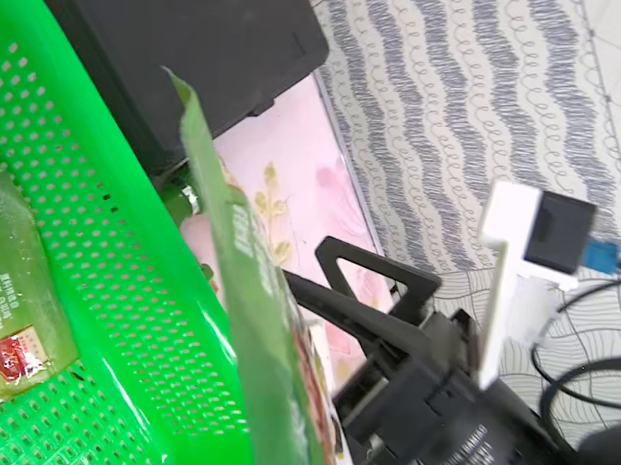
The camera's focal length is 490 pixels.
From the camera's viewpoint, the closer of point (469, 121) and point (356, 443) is point (356, 443).
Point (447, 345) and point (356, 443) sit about 6 centimeters from each other.
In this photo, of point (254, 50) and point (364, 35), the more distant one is point (364, 35).
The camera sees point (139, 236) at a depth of 27 centimeters.
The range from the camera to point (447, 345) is 22 centimeters.
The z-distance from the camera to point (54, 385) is 31 centimeters.
